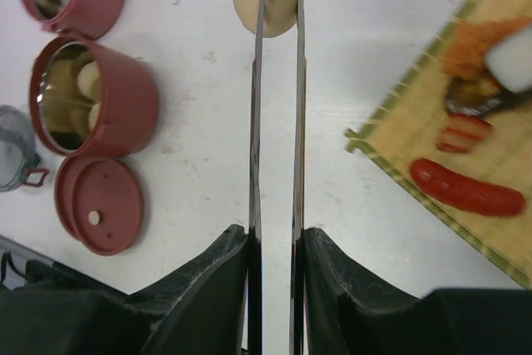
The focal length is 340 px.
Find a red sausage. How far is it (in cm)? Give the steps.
Location: (476, 197)
Opposite edges: (459, 209), (470, 178)
Size in the image = √((470 − 459)² + (209 − 178)²) = 33 px
Physical size ≈ 2.8 cm
Depth = focal length × physical size ÷ size in the image = 340 × 2.8 ÷ 33 = 28.8 cm
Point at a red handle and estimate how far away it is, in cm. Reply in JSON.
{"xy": [29, 171], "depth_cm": 54.4}
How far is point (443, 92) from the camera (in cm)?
31.0
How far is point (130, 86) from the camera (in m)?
0.412
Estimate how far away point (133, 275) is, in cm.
50.5
